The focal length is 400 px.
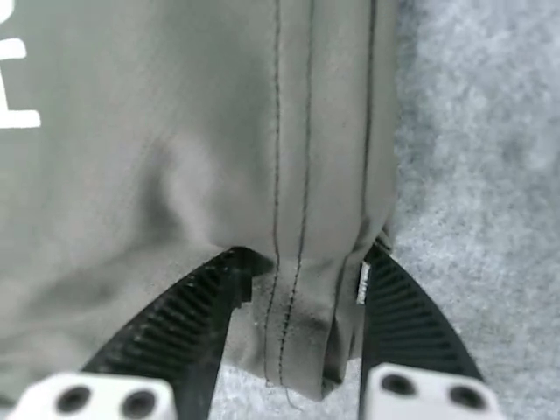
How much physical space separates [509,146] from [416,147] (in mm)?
24

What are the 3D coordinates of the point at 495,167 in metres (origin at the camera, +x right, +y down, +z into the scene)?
(0.060, -0.010, 0.108)

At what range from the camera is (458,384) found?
0.08 metres

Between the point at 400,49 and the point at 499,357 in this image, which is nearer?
the point at 400,49

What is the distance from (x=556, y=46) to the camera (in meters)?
0.09

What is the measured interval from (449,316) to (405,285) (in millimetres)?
42

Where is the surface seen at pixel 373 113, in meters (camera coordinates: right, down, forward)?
(0.025, -0.023, 0.100)

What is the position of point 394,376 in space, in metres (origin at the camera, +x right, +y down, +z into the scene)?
(0.023, 0.034, 0.078)

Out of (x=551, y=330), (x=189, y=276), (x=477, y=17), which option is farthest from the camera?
(x=551, y=330)

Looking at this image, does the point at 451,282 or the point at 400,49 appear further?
the point at 451,282

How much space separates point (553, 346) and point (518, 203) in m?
0.07

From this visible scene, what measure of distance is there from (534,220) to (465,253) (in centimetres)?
2.1

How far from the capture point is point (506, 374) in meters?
0.15

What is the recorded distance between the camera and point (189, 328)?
0.10m

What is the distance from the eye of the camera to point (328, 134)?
10.2 cm

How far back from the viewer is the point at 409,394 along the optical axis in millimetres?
76

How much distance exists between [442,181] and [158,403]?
0.293ft

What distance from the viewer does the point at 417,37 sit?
0.09 metres

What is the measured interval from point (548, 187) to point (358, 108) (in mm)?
59

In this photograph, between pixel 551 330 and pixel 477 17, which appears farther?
pixel 551 330

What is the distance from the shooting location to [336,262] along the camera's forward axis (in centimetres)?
11.9

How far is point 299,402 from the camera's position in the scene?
6.42 inches

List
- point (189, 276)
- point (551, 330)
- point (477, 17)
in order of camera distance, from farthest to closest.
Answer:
point (551, 330) > point (189, 276) > point (477, 17)
